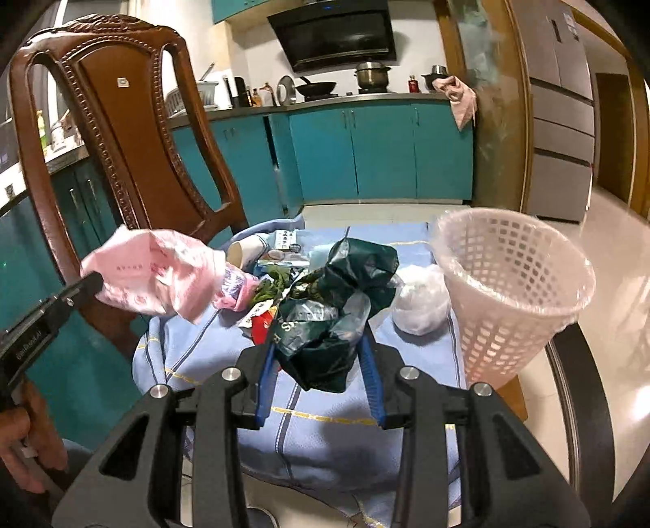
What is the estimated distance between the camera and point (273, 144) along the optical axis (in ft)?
4.41

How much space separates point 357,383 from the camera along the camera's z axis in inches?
8.69

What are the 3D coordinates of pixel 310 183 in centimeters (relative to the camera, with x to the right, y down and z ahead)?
(-8.3, -59.9, 180.5)

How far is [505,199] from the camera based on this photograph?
982 millimetres

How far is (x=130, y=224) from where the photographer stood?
0.919 feet

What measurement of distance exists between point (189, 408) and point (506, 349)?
0.35 m

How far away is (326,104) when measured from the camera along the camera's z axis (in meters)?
1.43

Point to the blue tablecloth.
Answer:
(325, 427)

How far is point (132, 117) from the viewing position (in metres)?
0.27

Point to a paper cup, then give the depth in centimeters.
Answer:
[244,250], 37.7 centimeters

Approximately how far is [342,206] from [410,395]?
1.80 metres

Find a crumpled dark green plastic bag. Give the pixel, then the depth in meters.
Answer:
(337, 309), 0.107 meters

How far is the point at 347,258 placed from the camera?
0.342ft

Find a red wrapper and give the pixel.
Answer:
[262,325]

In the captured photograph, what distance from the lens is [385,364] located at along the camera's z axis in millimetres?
81

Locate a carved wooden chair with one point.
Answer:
[122,122]

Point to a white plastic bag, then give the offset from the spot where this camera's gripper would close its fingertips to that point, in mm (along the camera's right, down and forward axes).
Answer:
(419, 305), offset (95, 4, 103)

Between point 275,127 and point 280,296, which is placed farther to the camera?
point 275,127

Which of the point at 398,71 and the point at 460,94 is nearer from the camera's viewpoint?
the point at 460,94

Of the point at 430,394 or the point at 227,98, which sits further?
the point at 227,98

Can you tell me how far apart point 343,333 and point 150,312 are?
16.0cm

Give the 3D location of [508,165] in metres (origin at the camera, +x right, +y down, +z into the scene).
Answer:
(0.898, -0.474, 0.881)

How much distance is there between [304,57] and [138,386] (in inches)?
90.92
